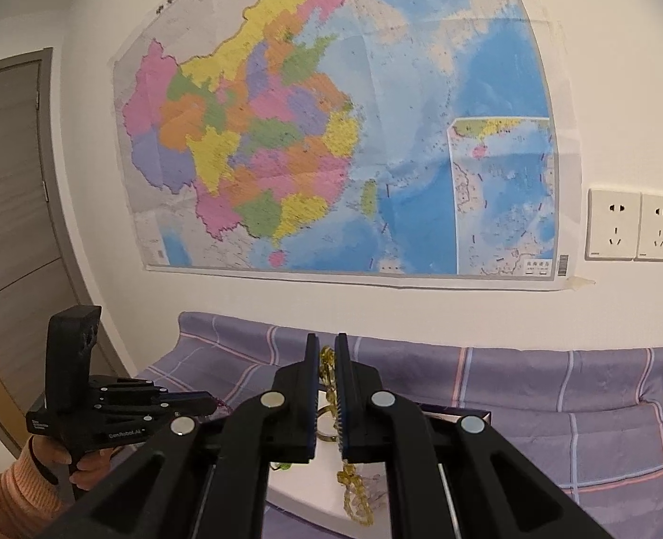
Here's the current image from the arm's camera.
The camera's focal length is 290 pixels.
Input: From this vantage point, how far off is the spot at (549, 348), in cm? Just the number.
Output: 31.9
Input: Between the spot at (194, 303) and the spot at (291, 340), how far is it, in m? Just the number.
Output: 0.317
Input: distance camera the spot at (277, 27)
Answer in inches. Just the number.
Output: 12.1
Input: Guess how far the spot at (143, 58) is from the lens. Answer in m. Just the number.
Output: 0.434
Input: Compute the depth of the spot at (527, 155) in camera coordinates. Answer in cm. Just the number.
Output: 25.5
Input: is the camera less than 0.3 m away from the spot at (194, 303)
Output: nope
